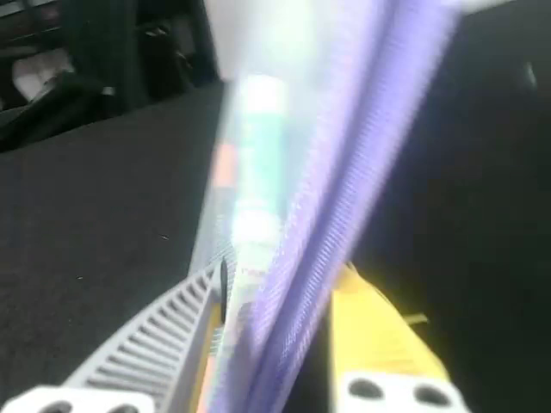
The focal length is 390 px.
Seen from the camera, the pouch located at (x=362, y=155) lies at a depth of 10.2 centimeters.
In camera coordinates, pixel (x=498, y=224) has a depth of 29.0 centimeters.
Out of pixel (x=422, y=164) and pixel (x=149, y=359), closest to the camera is pixel (x=149, y=359).
Pixel (x=527, y=236) lies at a distance from the pouch located at (x=362, y=155) of about 24.3 centimeters.
Pixel (x=353, y=305) and pixel (x=527, y=236) differ in depth, and the closer of them is pixel (x=353, y=305).
As the crow flies, pixel (x=422, y=164) to pixel (x=149, y=359) is 31.4 centimeters.
The distance from the camera to pixel (x=349, y=196) is 10.5 centimeters.
From where the picture was taken, pixel (x=498, y=126) is about 36.7 centimeters away.
